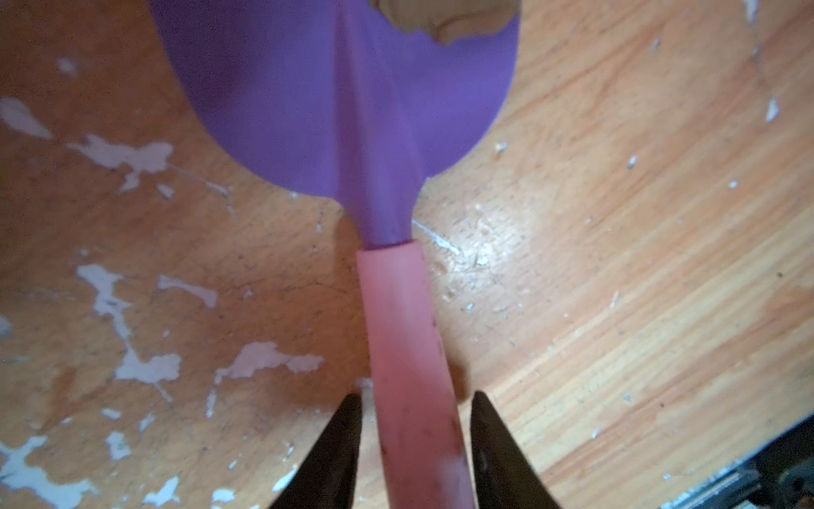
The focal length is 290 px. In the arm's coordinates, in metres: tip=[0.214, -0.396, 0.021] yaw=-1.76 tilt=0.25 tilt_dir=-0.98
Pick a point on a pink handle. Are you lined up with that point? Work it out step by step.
Pink handle: at (427, 479)
Where the gripper would land: (411, 407)
Offset right in the picture ≈ -0.001 m
Offset up in the picture ≈ 0.005 m, after correcting for the viewing angle (in raw pixels, the point is below the landing spot)
Picture right, in the arm's axes = (cos(yaw), sin(yaw)) = (cos(-1.76), sin(-1.76)) = (-0.188, -0.982)
Picture up, in the arm's axes = (-sin(yaw), cos(yaw)) = (0.982, -0.188)
Move = offset right · picture right + offset up · picture up = -0.001 · (-0.188, -0.982) + 0.005 · (0.982, -0.188) = (0.005, 0.000) m
Target = tip + move = (0.214, -0.396) + (0.005, 0.000) = (0.219, -0.396) m
Distance to move = √(0.005² + 0.000²) = 0.005 m
Lined up (within 0.02 m)? 0.005 < 0.02, so yes
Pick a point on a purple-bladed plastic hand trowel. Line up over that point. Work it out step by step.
Purple-bladed plastic hand trowel: at (337, 103)
Where the gripper would land: (411, 407)
Offset right in the picture ≈ -0.018 m
Offset up in the picture ≈ 0.086 m
Picture right, in the arm's axes = (cos(yaw), sin(yaw)) = (cos(-1.76), sin(-1.76)) = (-0.188, -0.982)
Picture up, in the arm's axes = (-sin(yaw), cos(yaw)) = (0.982, -0.188)
Move = offset right · picture right + offset up · picture up = -0.018 · (-0.188, -0.982) + 0.086 · (0.982, -0.188) = (0.088, 0.002) m
Target = tip + move = (0.214, -0.396) + (0.088, 0.002) = (0.302, -0.394) m
Distance to move = √(0.088² + 0.002²) = 0.088 m
Lined up before the move (within 0.02 m)? 0.088 ≥ 0.02, so no
